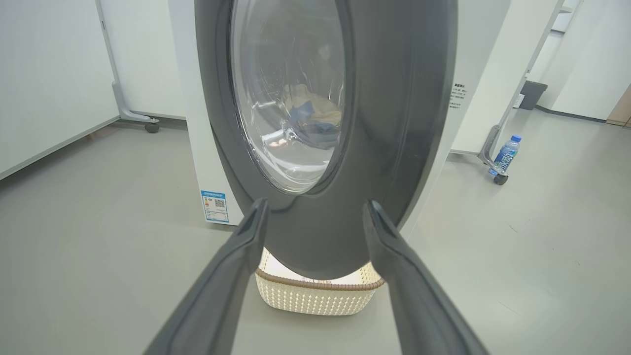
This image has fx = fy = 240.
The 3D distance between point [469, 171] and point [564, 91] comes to 2.754 m.
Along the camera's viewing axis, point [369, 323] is 0.546 m out.
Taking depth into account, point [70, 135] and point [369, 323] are 1.398 m apart.
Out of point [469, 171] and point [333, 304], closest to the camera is point [333, 304].
